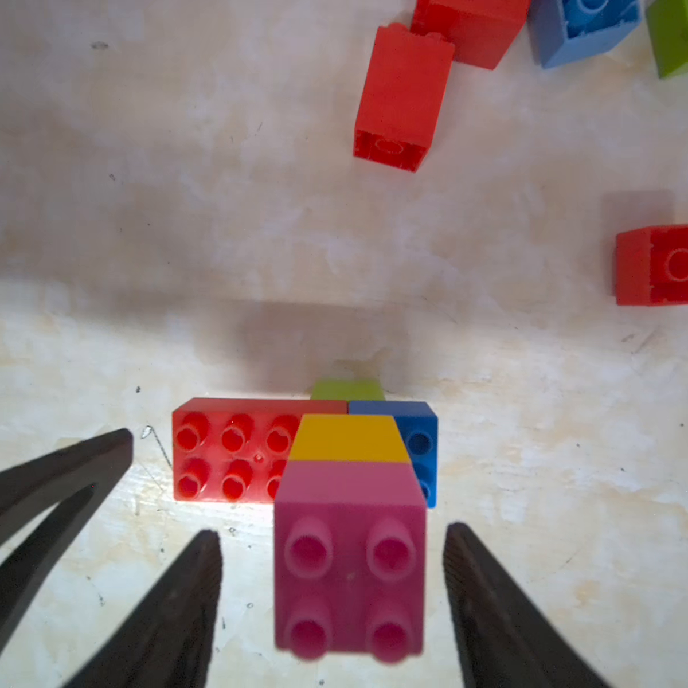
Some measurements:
1. An arrow drawn on the photo from the loose blue brick near column 582, row 24 to the long red brick near column 230, row 453 points which way horizontally, right or left?
left
2. If this image were a map with north pointing up, which of the tall red brick near column 403, row 96 or the pink brick near column 349, row 572 would lie further north?
the tall red brick
3. If this image were rotated 180 degrees, on which side of the loose blue brick near column 582, row 24 would the yellow brick near column 347, row 438 be, right or left?
right
4. Wiping the photo from its left edge toward its right edge, which gets reached sooner, the long red brick near column 230, row 453 or the yellow brick near column 347, row 438?
the long red brick
